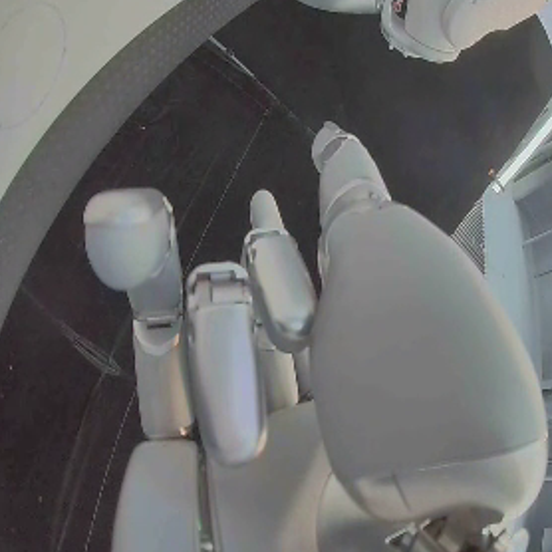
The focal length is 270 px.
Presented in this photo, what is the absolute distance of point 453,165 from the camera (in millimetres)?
920

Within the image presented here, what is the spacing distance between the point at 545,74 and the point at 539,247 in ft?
7.062

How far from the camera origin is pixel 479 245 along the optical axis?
1.627 meters

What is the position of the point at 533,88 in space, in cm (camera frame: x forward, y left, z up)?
(62.9, -102.4, 61.6)

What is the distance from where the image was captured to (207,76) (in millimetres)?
753

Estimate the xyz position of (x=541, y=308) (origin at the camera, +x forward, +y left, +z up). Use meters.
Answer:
(1.800, -2.611, -0.360)

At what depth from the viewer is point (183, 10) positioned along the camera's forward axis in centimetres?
23.3

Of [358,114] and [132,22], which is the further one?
[358,114]

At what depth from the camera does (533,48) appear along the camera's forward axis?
0.544 metres

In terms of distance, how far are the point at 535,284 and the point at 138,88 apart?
3.270 metres

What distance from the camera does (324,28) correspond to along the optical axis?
736 mm

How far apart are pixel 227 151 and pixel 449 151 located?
87.7 cm

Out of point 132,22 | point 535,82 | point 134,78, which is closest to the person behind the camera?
point 132,22

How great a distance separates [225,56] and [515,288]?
8.436 feet

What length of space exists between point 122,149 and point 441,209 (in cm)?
125.5

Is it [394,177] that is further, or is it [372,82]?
[394,177]

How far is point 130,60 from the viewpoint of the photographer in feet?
0.675

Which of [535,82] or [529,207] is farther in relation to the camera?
[529,207]

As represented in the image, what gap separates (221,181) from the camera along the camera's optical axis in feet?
2.583

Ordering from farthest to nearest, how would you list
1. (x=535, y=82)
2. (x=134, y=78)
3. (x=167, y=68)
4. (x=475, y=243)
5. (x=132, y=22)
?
(x=475, y=243), (x=535, y=82), (x=167, y=68), (x=134, y=78), (x=132, y=22)

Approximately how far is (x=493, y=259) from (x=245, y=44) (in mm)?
2118

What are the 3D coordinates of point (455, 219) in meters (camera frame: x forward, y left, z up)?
(1.071, -0.855, 0.209)

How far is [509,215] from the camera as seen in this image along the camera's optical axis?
6.314 ft
